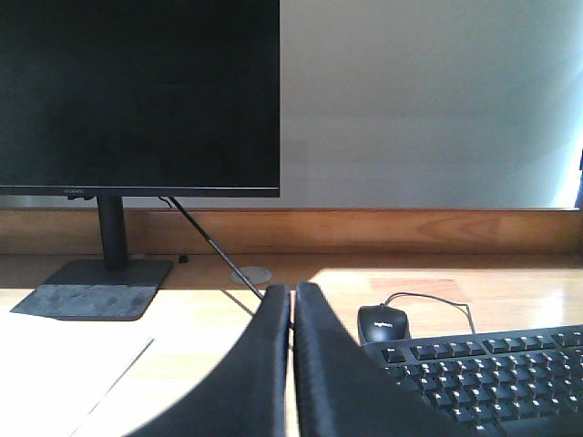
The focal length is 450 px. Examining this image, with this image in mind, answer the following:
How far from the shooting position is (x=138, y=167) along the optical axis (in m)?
0.58

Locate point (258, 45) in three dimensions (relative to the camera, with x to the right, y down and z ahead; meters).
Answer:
(-0.043, -0.194, 0.548)

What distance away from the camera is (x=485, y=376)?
1.475 ft

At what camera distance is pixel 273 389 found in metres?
0.07

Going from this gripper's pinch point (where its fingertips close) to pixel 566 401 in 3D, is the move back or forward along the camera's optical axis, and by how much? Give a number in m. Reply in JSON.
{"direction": "forward", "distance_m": 0.303}

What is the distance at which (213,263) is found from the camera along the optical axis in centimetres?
76.2

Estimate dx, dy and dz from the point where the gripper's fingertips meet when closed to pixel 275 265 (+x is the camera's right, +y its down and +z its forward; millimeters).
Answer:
(-30, 73, 635)

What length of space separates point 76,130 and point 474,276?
2.040ft

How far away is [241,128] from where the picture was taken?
1.872 feet

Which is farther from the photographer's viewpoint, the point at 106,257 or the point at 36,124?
the point at 106,257

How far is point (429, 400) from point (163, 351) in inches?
11.64

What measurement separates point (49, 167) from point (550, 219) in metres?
0.80

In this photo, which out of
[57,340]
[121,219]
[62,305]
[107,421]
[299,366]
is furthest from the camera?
[121,219]

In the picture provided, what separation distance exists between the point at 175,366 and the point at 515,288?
511 millimetres

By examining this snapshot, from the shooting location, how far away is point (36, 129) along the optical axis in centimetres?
57.0

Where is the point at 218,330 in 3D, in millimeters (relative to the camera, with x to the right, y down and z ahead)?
(-95, 160, 571)

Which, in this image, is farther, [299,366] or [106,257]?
[106,257]

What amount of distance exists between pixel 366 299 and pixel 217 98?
34.9 cm

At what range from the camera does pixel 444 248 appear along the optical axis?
812 millimetres

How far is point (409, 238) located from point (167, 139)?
45.8cm

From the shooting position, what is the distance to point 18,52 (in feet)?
1.79

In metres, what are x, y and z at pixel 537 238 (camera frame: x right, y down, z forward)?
(0.437, 0.062, 0.814)

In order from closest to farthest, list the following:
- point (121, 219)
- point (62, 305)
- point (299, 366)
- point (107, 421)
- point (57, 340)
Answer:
point (299, 366)
point (107, 421)
point (57, 340)
point (62, 305)
point (121, 219)

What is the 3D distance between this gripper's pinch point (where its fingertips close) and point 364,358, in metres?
0.04

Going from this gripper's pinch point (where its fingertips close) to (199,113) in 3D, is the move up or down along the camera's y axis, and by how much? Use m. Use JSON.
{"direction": "up", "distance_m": 0.145}

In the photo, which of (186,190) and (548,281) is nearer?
(186,190)

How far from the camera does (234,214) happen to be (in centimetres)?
77.7
